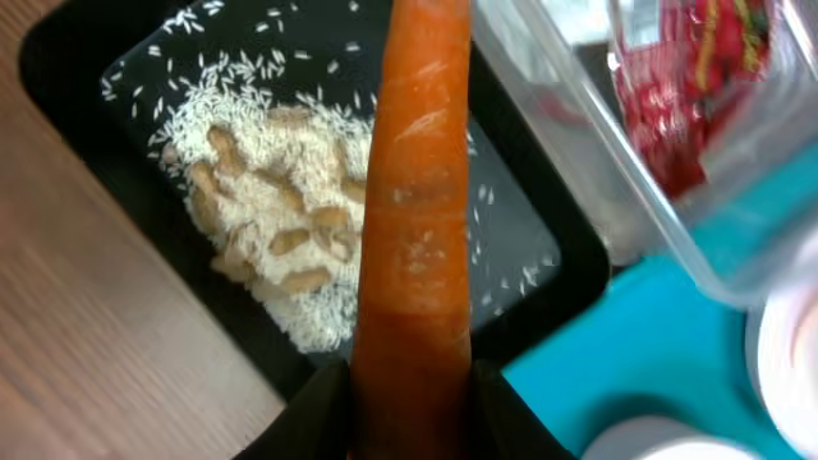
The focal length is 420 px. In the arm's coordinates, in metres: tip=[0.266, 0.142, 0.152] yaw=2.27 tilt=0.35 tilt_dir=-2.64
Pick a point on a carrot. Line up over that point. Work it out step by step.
Carrot: at (413, 349)
Going straight down, the gripper lands at: (406, 377)
Gap right in the image ≈ 0.000 m
Gap up in the image ≈ 0.013 m
Image right, in the arm's axes = (cos(yaw), sin(yaw)) = (cos(2.27), sin(2.27)) = (-0.644, 0.765)
Image up, in the arm's axes = (-sin(yaw), cos(yaw)) = (-0.765, -0.644)
Move = gap right * image right + gap up * image up = 0.000 * (-0.644, 0.765) + 0.013 * (-0.765, -0.644) = (-0.010, -0.008) m
New position = tip + move = (0.266, 0.142) + (-0.010, -0.008) = (0.256, 0.134) m
Distance to move = sqrt((-0.010)^2 + (-0.008)^2) = 0.013 m
Lined up already (within 0.02 m)? 0.013 < 0.02, so yes
